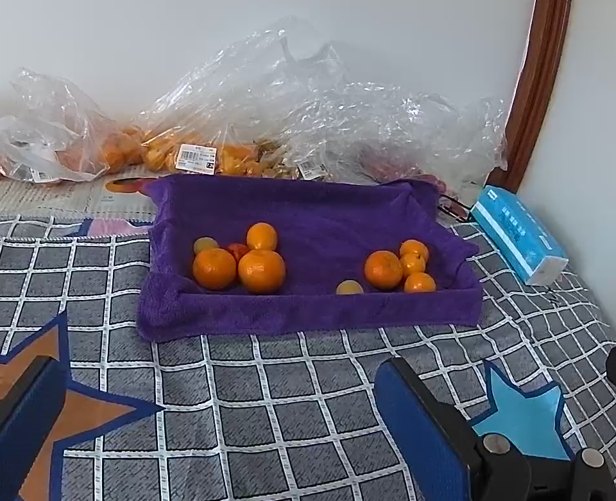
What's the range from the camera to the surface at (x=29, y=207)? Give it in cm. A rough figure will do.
38

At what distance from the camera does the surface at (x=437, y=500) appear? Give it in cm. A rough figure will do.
7

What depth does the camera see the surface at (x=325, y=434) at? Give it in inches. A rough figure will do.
11

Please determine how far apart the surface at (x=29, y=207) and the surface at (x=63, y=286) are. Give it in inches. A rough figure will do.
6

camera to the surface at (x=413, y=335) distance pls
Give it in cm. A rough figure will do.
38

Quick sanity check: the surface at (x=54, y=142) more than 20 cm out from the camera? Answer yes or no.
Yes.

